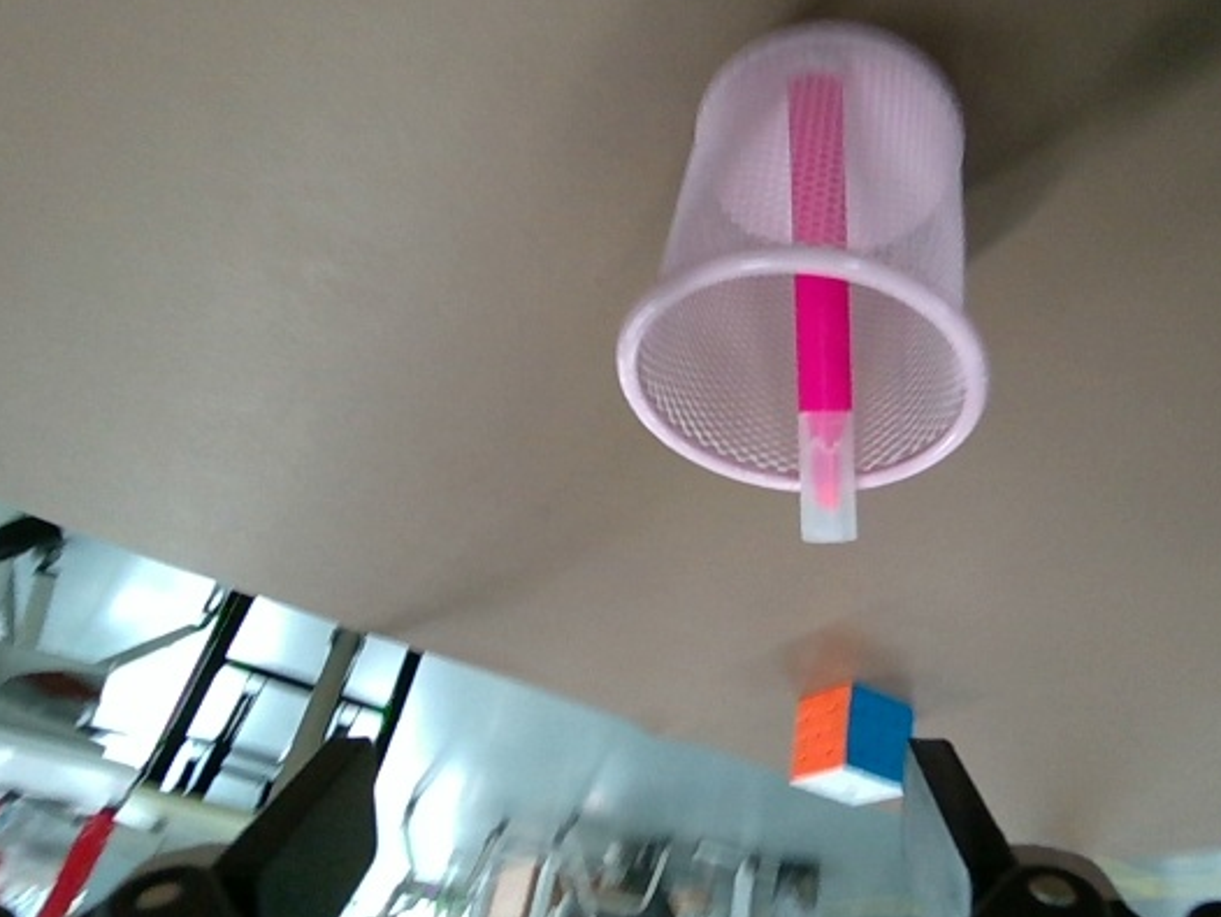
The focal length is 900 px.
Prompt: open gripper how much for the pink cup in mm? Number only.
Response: 75

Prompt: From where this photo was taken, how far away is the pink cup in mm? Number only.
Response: 201

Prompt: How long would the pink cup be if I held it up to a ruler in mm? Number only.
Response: 122

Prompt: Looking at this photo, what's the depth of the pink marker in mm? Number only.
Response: 229

